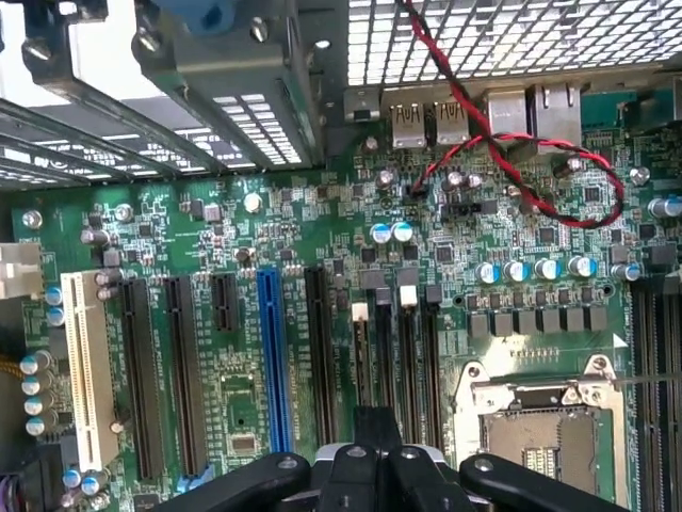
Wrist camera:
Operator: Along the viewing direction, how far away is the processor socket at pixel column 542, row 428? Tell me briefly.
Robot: About 18.9 centimetres from the camera.
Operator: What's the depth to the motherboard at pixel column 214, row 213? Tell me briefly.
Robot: 18.7 centimetres from the camera.
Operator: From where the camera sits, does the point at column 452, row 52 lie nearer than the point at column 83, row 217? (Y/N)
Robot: Y
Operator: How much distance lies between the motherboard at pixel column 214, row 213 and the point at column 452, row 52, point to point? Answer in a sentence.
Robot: My estimate is 11.6 centimetres.
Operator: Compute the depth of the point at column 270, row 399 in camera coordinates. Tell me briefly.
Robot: Around 18.5 centimetres.
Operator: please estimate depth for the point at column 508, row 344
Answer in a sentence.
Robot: The point at column 508, row 344 sits about 19.0 centimetres away.
